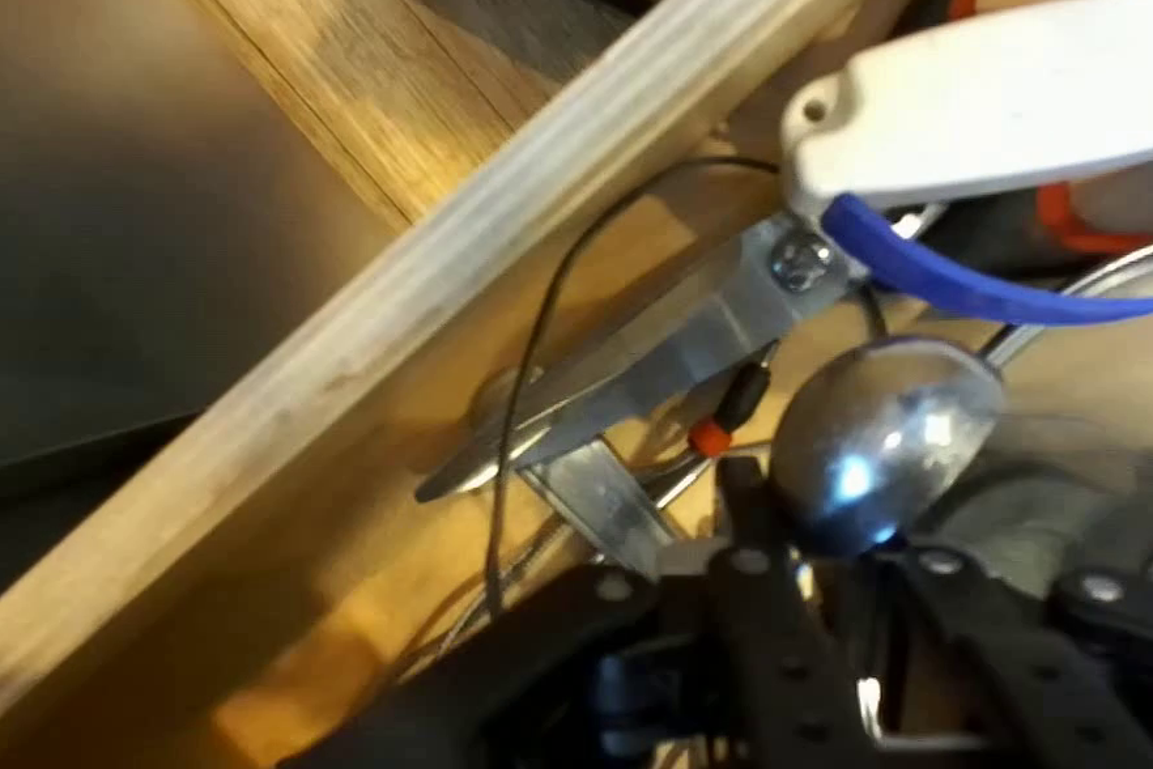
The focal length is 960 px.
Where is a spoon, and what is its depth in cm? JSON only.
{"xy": [892, 415], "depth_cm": 13.3}
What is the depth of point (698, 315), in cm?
20.3
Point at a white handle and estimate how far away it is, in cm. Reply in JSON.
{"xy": [1042, 94], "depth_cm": 17.1}
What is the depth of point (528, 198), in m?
0.125
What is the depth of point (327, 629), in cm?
22.0
